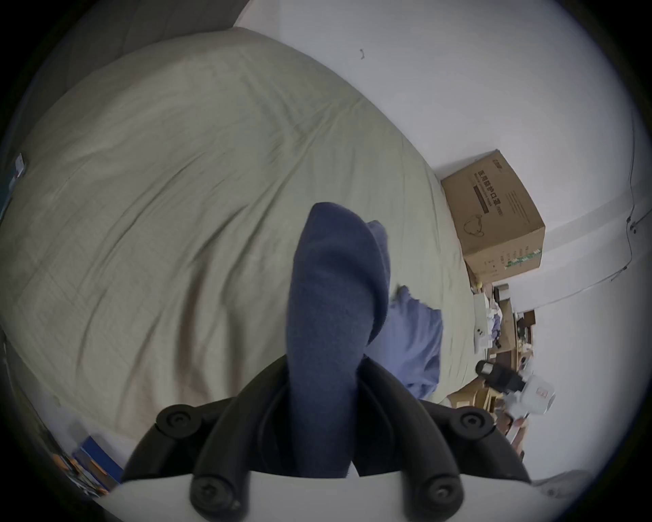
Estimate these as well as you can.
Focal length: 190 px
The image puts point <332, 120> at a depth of 0.38 m.
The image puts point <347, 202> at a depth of 0.30 m.
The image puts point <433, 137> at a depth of 0.84 m.
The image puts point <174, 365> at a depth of 0.11 m.
